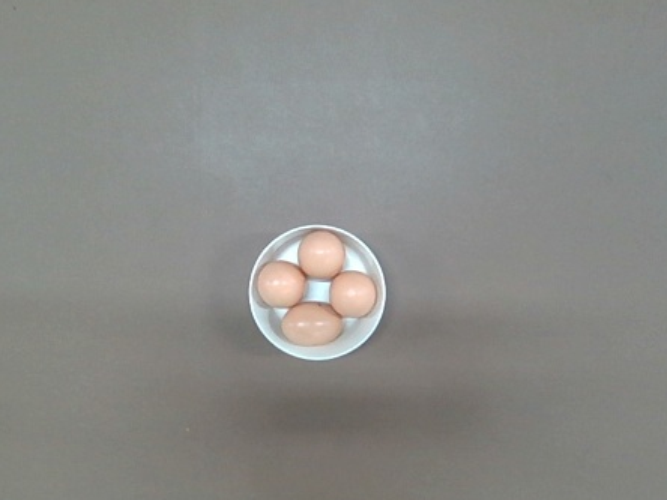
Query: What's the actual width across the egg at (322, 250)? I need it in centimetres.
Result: 4.0
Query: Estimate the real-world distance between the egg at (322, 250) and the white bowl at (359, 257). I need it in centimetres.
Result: 4.4
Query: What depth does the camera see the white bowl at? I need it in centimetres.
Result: 52.3
